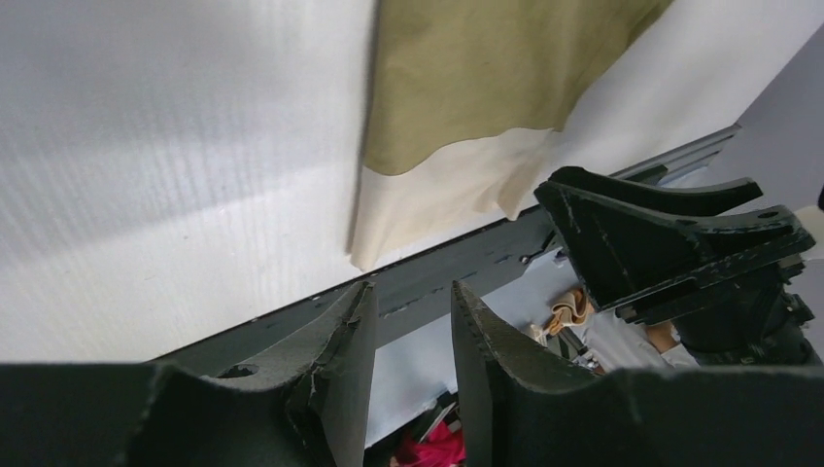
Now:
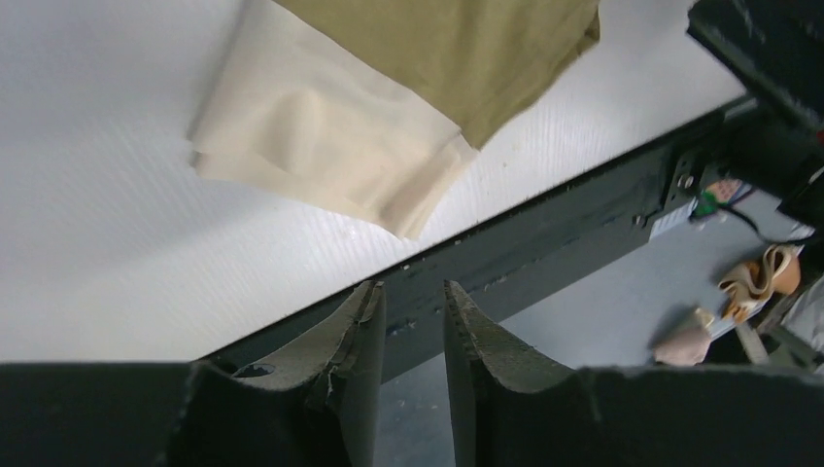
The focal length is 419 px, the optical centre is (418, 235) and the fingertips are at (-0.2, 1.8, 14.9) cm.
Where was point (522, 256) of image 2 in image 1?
[426, 287]
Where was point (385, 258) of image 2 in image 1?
[299, 291]
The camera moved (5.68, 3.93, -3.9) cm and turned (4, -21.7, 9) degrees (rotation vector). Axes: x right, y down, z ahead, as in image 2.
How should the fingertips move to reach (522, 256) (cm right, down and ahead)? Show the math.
Same point in image 1: (426, 287)
Lens distortion: small
Without the rotation = (426, 287) rotated by (-4, 21.7, -9) degrees = (606, 308)
Parallax in x = 606 - 522 = 84 px
Pixels from centre = 606 - 418 = 188 px
Depth = (focal length * move right - pixels from centre * move ahead) / parallax = (419 * 5.68 - 188 * (-3.9)) / 84 = (2379.92 - (-733.2)) / 84 = 3113.12 / 84 = 37.1 cm
Right of the camera = (x - centre x) * depth / focal length = (522 - 418) * 37.1 / 419 = 9.2 cm
Down from the camera = (y - centre y) * depth / focal length = (256 - 235) * 37.1 / 419 = 1.9 cm
From the fingertips = (right, down, depth) - fingertips = (9.2, 1.9, 37.1) - (-0.2, 1.8, 14.9) = (9.4, 0.1, 22.2) cm
Would closing now pinch that exact spot? no
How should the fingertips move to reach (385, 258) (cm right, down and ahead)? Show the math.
Same point in image 1: (299, 291)
Lens distortion: small
Without the rotation = (299, 291) rotated by (-4, 21.7, -9) degrees = (472, 325)
Parallax in x = 472 - 385 = 87 px
Pixels from centre = 472 - 418 = 54 px
Depth = (focal length * move right - pixels from centre * move ahead) / parallax = (419 * 5.68 - 54 * (-3.9)) / 87 = (2379.92 - (-210.6)) / 87 = 2590.52 / 87 = 29.8 cm
Right of the camera = (x - centre x) * depth / focal length = (385 - 418) * 29.8 / 419 = -2.3 cm
Down from the camera = (y - centre y) * depth / focal length = (258 - 235) * 29.8 / 419 = 1.6 cm
From the fingertips = (right, down, depth) - fingertips = (-2.3, 1.6, 29.8) - (-0.2, 1.8, 14.9) = (-2.1, -0.2, 14.9) cm
Would closing now pinch that exact spot? no
